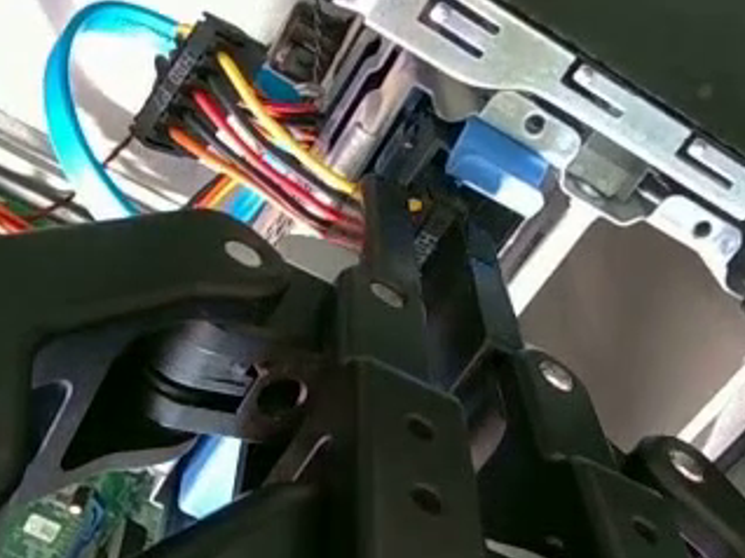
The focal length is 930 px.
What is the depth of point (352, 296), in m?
0.116
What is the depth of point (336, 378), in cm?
10.0
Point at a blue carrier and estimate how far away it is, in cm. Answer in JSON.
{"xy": [493, 167], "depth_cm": 15.1}
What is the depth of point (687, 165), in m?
0.143
